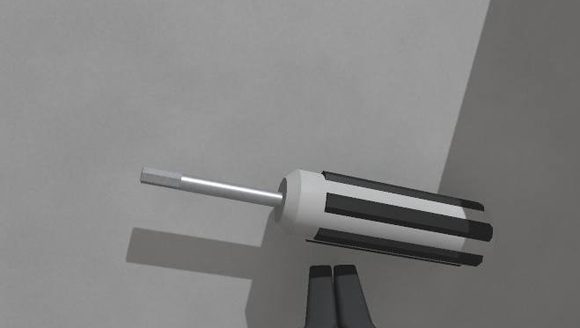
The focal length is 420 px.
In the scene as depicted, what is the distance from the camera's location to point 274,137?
12.3 cm

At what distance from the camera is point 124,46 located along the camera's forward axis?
112mm

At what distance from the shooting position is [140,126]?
116 mm

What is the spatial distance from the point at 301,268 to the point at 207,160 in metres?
0.045

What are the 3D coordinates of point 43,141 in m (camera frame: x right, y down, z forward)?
(-0.066, -0.006, 0.112)

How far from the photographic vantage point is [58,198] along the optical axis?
0.376 feet

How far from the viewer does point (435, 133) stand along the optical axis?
0.132m

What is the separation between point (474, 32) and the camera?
0.129m

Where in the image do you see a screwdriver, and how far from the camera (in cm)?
(361,215), 11.0 cm

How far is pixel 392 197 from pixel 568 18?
8.3cm

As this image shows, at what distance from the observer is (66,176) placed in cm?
11.4

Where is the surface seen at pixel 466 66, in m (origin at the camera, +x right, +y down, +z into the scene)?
(0.055, -0.030, 0.131)

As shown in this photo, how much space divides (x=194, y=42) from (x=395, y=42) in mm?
58

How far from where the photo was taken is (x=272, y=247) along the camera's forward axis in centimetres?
12.8
